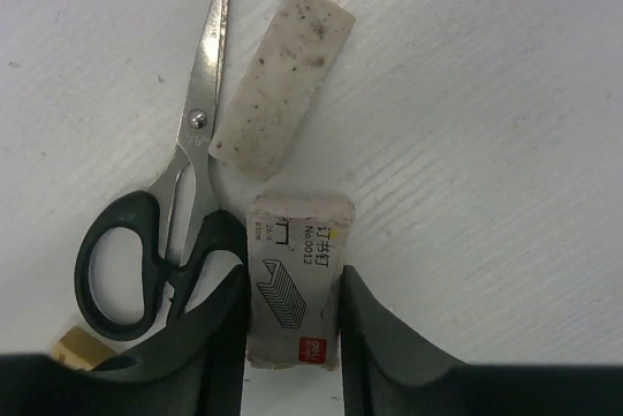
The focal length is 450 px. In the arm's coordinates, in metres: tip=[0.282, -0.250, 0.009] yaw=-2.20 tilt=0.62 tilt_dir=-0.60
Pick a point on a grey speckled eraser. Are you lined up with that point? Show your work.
Grey speckled eraser: at (303, 40)
Where the gripper would land if lowered vertically: (292, 294)
Error right in the image ≈ 0.004 m
Error up in the image ≈ 0.078 m
Image right, in the arm's axes = (cos(yaw), sin(yaw)) = (cos(-2.20), sin(-2.20)) = (-0.589, -0.808)
Image up, in the arm's axes = (-sin(yaw), cos(yaw)) = (0.808, -0.589)
Move = error right * image right + error up * image up = 0.004 * (-0.589, -0.808) + 0.078 * (0.808, -0.589) = (0.061, -0.049) m
Target = tip + move = (0.282, -0.250) + (0.061, -0.049) = (0.343, -0.299) m
Distance to move = sqrt(0.061^2 + (-0.049)^2) = 0.078 m
Lined up (within 0.02 m)? 0.078 >= 0.02, so no
